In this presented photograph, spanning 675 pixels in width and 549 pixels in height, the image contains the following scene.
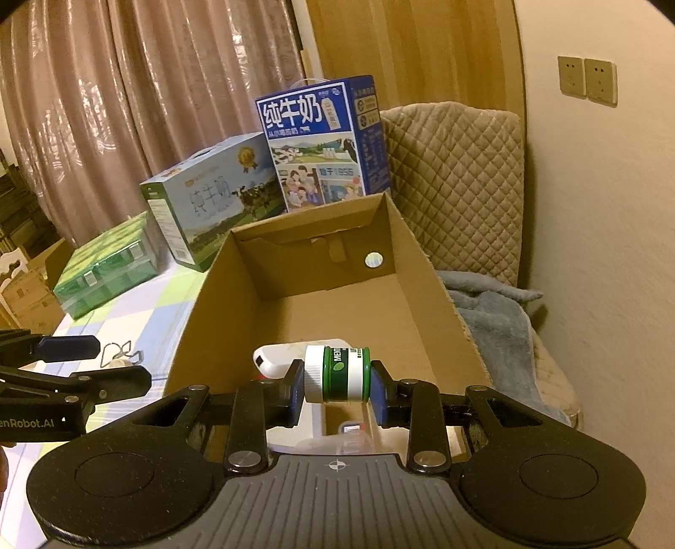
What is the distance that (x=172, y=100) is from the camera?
1.16 m

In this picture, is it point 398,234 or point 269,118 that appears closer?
point 398,234

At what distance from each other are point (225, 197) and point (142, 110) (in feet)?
3.62

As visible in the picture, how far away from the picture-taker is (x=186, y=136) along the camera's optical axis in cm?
129.0

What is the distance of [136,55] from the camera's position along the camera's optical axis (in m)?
0.95

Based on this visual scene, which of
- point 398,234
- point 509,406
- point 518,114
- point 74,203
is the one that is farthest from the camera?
point 74,203

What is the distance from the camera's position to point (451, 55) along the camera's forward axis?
53.3 centimetres

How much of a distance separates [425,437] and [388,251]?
1.280 ft

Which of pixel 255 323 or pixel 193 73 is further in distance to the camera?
pixel 193 73

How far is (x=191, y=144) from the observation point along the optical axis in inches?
52.16

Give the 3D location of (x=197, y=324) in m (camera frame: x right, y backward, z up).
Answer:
(-0.130, -0.272, -0.030)

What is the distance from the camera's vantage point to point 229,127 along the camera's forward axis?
1292 millimetres

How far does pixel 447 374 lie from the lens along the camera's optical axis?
255 mm

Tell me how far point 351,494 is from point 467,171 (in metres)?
0.74

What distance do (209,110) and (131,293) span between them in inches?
42.60

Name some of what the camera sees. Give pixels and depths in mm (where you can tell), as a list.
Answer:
- small green jar (338,374): 133 mm
- box (435,296)

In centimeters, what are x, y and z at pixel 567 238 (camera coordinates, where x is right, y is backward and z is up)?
(56.7, -61.8, 13.3)

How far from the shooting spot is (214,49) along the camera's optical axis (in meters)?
1.06
